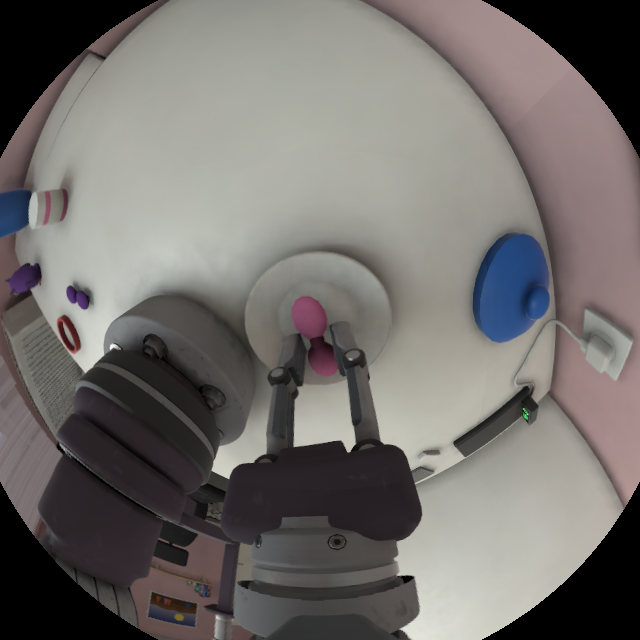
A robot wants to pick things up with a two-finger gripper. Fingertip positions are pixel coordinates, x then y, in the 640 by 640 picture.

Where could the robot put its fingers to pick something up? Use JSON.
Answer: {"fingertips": [[82, 271], [88, 320]]}

